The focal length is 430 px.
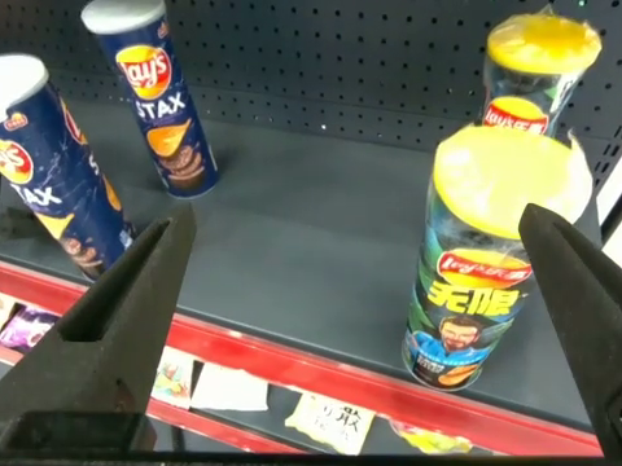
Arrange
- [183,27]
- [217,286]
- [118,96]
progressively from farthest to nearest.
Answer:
[118,96], [183,27], [217,286]

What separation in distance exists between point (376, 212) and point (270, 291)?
0.15 m

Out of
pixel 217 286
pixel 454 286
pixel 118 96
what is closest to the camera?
pixel 454 286

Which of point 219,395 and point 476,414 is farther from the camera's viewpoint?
point 219,395

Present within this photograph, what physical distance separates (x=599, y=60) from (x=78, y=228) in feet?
1.64

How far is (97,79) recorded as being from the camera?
2.125 ft

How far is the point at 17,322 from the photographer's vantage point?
2.950 ft

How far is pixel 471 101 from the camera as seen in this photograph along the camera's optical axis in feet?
1.54

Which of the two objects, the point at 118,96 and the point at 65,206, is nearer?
the point at 65,206

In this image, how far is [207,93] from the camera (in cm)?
58.6

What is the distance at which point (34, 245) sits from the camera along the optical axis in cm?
48.9

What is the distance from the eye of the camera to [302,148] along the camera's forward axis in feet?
1.84

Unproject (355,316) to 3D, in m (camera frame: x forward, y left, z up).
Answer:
(0.381, -0.040, -0.075)

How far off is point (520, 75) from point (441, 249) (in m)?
0.14

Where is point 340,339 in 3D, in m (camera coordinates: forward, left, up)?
(0.367, -0.026, -0.092)

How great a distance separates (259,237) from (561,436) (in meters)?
0.32

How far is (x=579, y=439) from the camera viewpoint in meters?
0.31

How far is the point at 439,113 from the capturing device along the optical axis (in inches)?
19.44

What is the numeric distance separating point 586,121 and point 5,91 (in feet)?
1.70

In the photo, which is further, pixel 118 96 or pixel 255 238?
pixel 118 96

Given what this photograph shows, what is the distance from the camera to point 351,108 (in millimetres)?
529

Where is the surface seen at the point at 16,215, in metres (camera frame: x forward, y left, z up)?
(0.527, 0.353, 0.021)

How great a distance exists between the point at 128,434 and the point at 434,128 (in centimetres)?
50.3
